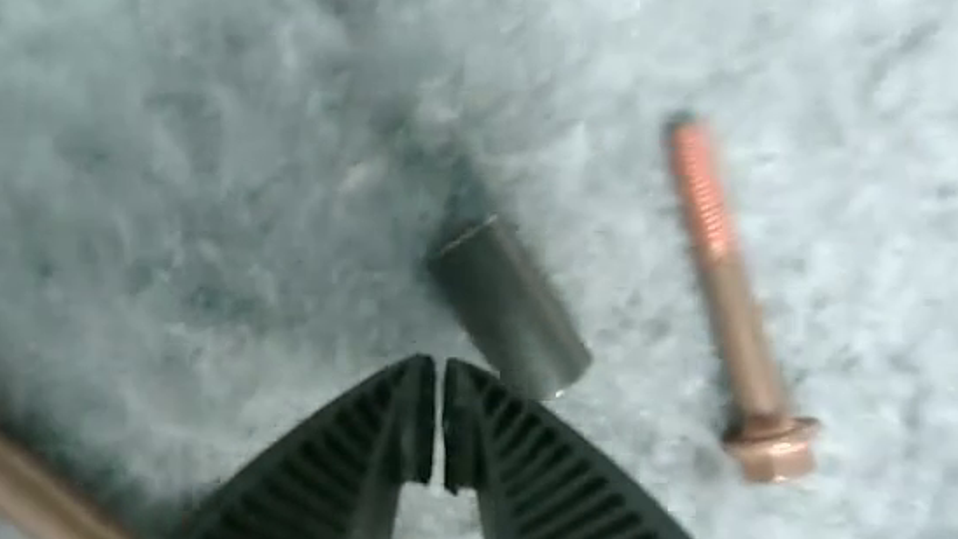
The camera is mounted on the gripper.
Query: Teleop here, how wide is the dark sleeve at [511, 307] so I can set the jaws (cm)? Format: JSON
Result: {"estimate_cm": 1.8}
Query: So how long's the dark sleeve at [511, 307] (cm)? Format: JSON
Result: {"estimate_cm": 3.4}
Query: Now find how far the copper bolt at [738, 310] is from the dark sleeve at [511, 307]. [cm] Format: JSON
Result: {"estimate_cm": 5.0}
